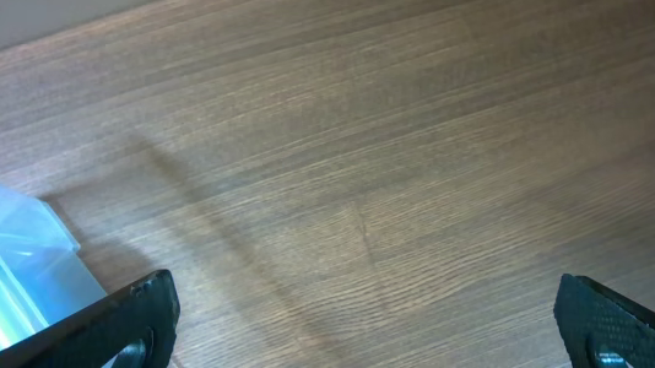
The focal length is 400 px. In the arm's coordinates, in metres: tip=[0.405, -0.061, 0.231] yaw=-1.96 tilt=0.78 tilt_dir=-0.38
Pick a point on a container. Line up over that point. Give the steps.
Container: at (23, 264)
Spot straight below the gripper: (377, 291)
Error right in the image ≈ -0.247 m
Error up in the image ≈ 0.014 m
Image right, in the arm's axes = (cos(yaw), sin(yaw)) = (cos(-1.96), sin(-1.96)) = (-0.379, -0.925)
Image up, in the arm's axes = (-sin(yaw), cos(yaw)) = (0.925, -0.379)
Move = error right · image right + error up · image up = -0.247 · (-0.379, -0.925) + 0.014 · (0.925, -0.379) = (0.107, 0.223) m
New position = tip + move = (0.405, -0.061) + (0.107, 0.223) = (0.512, 0.162) m
Distance to move = √(0.107² + 0.223²) = 0.247 m
Already lined up (within 0.02 m)? 0.247 ≥ 0.02, so no
